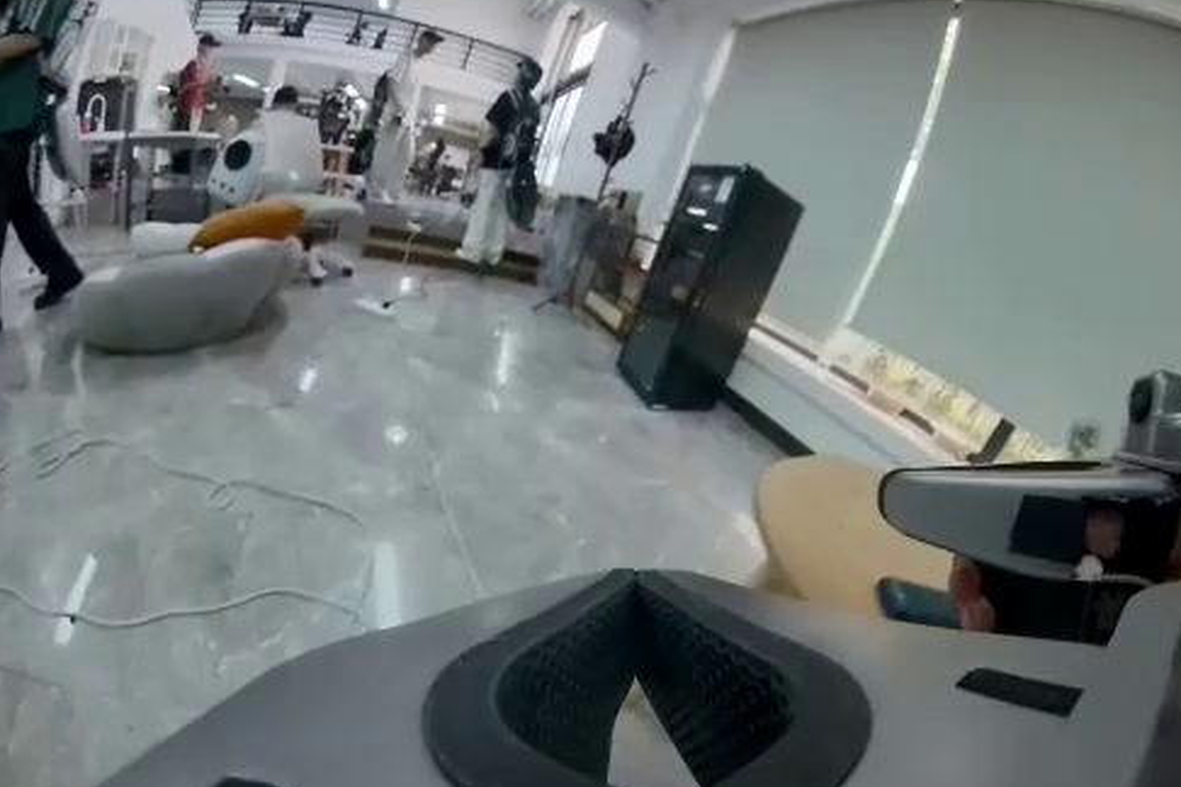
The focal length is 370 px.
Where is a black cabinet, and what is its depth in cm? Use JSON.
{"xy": [701, 282], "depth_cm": 138.8}
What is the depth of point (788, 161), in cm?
184.2
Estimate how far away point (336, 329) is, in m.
1.26
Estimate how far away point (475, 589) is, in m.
0.61
